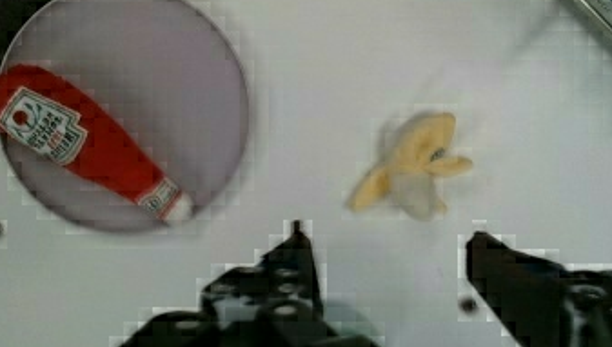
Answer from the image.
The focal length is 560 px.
What is the true 3D distance from the point at (289,137) to the point at (256,88)? Give it in cm. approx. 6.0 cm
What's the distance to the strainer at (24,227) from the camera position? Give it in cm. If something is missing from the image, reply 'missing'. missing
Along the viewing direction, how far away is the point at (153,331)? Give it in cm. approx. 10.1 cm
Locate a banana with one point. If something is missing from the image, reply 'missing'. (413,166)
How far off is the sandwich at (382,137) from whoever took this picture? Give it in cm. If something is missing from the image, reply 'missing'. missing
